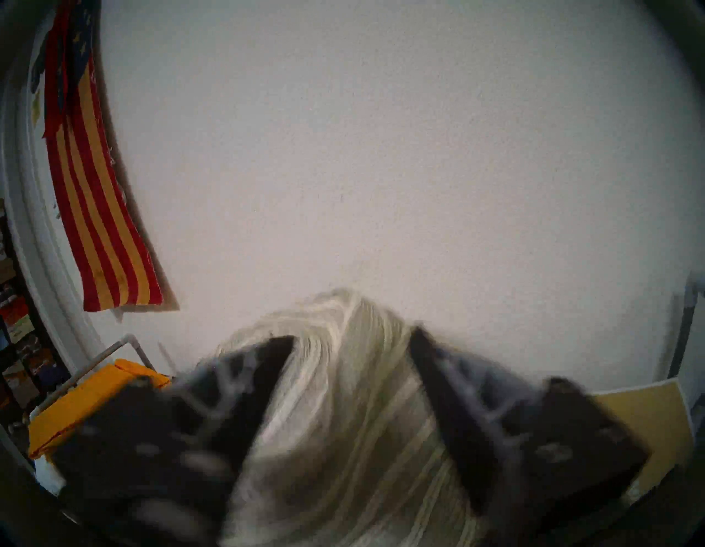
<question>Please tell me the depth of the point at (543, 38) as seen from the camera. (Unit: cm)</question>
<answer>16.1 cm</answer>
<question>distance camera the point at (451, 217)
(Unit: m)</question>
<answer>0.243 m</answer>
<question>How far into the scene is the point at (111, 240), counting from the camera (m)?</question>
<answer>0.470 m</answer>
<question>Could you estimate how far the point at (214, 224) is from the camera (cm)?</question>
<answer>35.5 cm</answer>
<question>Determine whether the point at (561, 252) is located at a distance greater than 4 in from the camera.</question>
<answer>yep</answer>
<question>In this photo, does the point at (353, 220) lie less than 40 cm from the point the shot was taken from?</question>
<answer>yep</answer>
